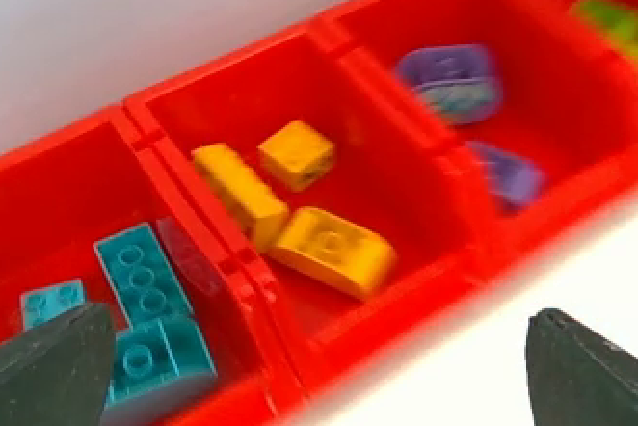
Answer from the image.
Question: Right or left: which direction should I push the purple brick @ [453, 79] to widen its gap from the photo's centre line?
Answer: right

Question: Is it wrong to say that the yellow lego @ [330, 249] sits right of the purple brick @ [453, 79] from the camera's point of view?
Answer: yes

Question: Pushing a blind up over this picture from the bottom, which disappears first: the yellow brick @ [299, 153] or the yellow lego @ [330, 249]?
Answer: the yellow lego

Question: In top-left-origin pixel coordinates, would checking whether the y of the yellow lego @ [330, 249] is below the y of the purple brick @ [453, 79] numerically return true?
Answer: no

